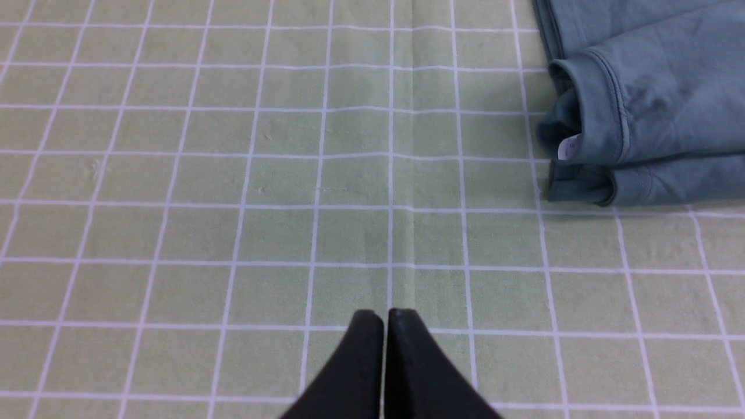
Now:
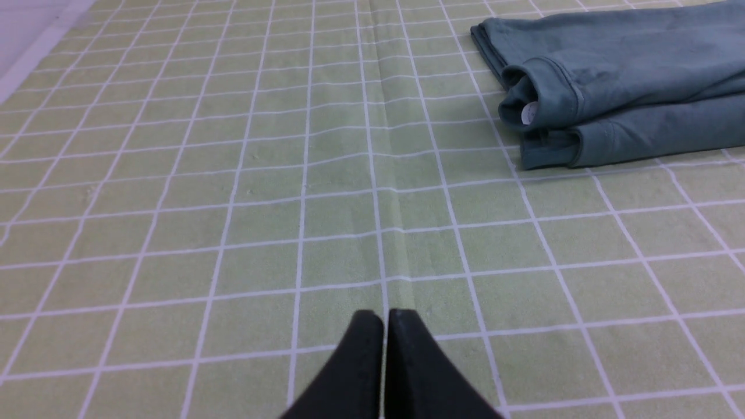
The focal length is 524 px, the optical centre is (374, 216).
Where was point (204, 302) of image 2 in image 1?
[218, 331]
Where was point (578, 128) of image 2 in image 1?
[616, 174]
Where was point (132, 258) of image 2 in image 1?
[146, 265]
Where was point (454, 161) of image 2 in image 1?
[478, 175]
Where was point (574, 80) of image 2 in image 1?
[625, 107]
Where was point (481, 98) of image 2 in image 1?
[521, 77]
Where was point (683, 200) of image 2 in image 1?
[699, 264]
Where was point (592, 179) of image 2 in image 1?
[616, 223]
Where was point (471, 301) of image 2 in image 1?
[469, 364]
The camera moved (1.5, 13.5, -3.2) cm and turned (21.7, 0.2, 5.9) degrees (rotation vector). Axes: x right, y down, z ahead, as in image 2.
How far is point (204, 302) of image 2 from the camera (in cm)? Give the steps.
Same point in image 1: (218, 331)
Lens distortion: small
With the camera's turn undone = (218, 331) rotated by (-21.7, -0.2, -5.9) degrees = (213, 591)
Disparity in y = 591 − 302 = 289 px
Pixels from centre = 591 − 216 = 375 px
Depth = (focal length × move down − pixels from centre × move ahead) / disparity = (524 × 13.5 − 375 × (-3.2)) / 289 = (7074 − (-1200)) / 289 = 8274 / 289 = 28.6 cm
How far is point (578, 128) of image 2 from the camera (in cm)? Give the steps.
Same point in image 1: (616, 174)
Lens distortion: small
With the camera's turn undone = (616, 174) rotated by (-21.7, -0.2, -5.9) degrees = (627, 351)
Disparity in y = 351 − 128 = 223 px
Pixels from centre = 351 − 216 = 135 px
Depth = (focal length × move down − pixels from centre × move ahead) / disparity = (524 × 13.5 − 135 × (-3.2)) / 223 = (7074 − (-432)) / 223 = 7506 / 223 = 33.7 cm
